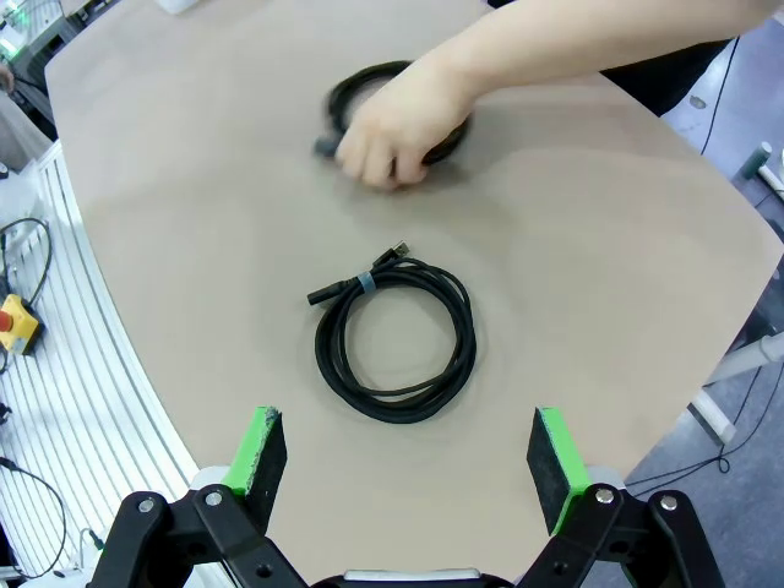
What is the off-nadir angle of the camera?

approx. 21 deg

